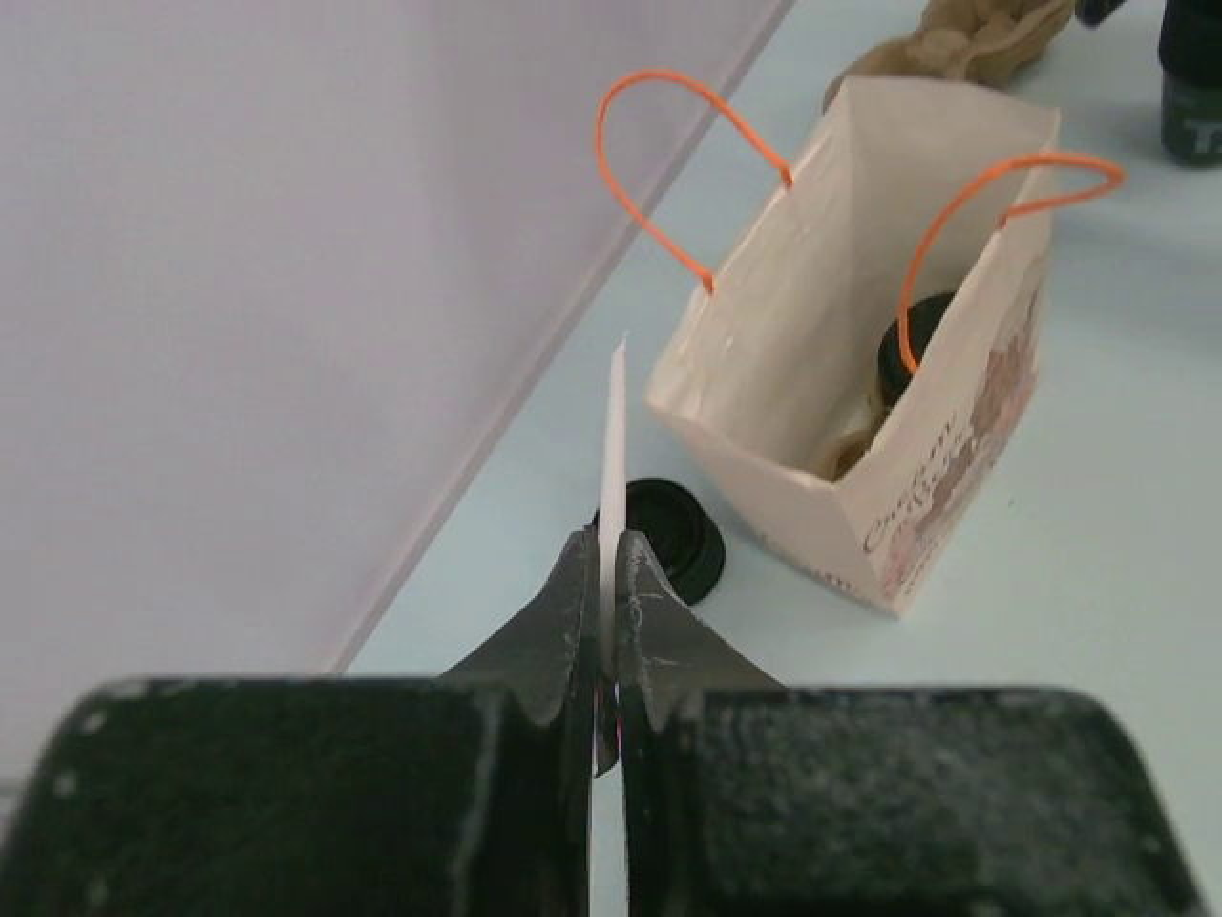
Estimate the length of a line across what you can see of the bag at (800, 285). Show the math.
Physical size ≈ 23.3 cm
Endpoints: (716, 482), (889, 77)
Size in the image = √((889 − 716)² + (482 − 77)²) = 440 px
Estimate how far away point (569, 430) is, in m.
0.744
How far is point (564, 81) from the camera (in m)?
0.696
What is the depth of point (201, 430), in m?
0.584
